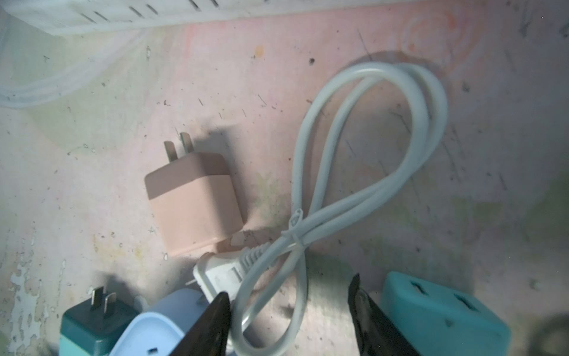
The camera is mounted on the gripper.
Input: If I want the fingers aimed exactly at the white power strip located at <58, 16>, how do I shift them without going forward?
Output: Left 6.4 inches; up 4.9 inches.
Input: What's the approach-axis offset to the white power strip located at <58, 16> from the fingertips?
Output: Around 4.4 inches.
